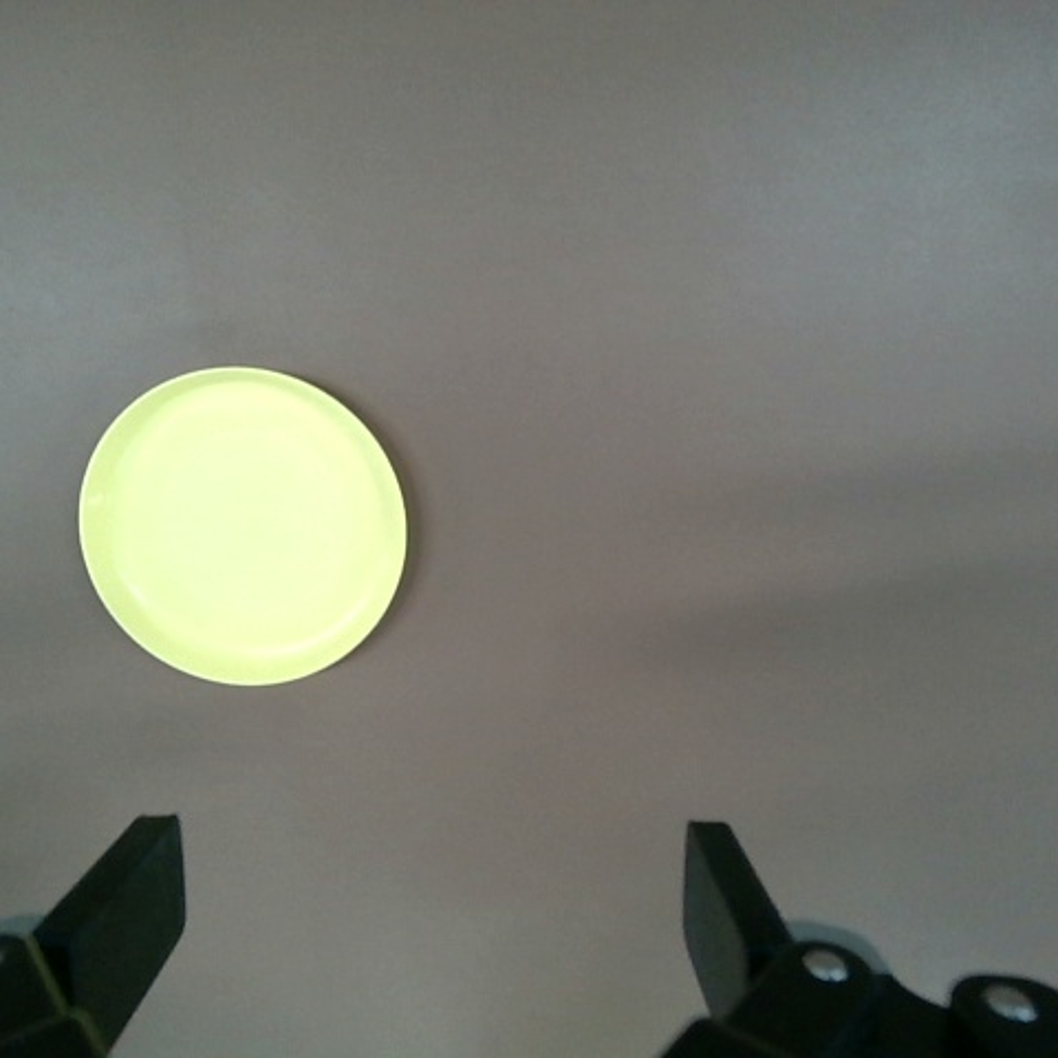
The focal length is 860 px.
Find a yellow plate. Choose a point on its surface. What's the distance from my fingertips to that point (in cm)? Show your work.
Where the fingertips would meet: pixel (443, 843), depth: about 16.4 cm
Yellow plate: pixel (241, 512), depth: about 49.7 cm
Forward = object depth - fingertip depth = 49.7 - 16.4 = 33.3 cm
Right of the fingertips: about -13.9 cm
Down from the fingertips: about -7.1 cm
Straight-line distance = sqrt(forward^2 + right^2 + down^2) = sqrt(33.3^2 + (-13.9)^2 + (-7.1)^2) = 36.8 cm
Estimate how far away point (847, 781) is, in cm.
54.6
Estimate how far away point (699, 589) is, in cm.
51.8
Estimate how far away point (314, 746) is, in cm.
53.2
